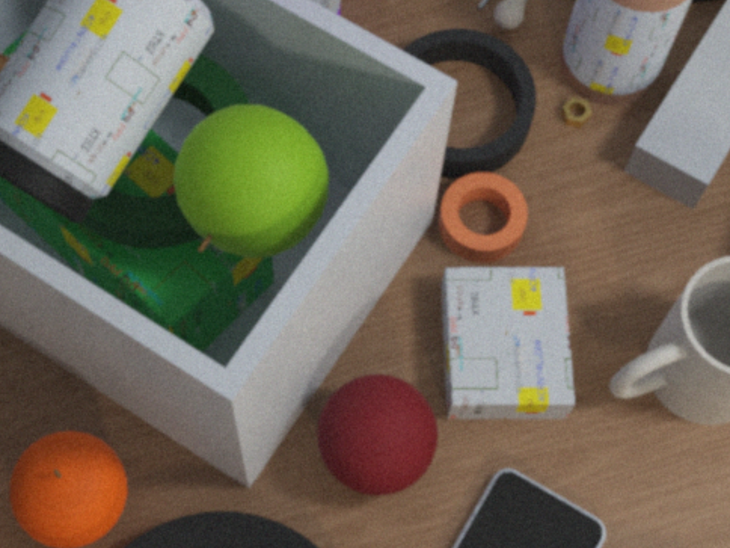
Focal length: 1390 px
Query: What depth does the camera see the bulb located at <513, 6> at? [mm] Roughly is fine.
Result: 895 mm
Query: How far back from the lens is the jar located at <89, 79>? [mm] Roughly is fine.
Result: 657 mm
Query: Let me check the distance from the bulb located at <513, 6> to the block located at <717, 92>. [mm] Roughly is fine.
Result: 140 mm
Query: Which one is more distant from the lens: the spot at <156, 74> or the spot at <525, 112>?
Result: the spot at <525, 112>
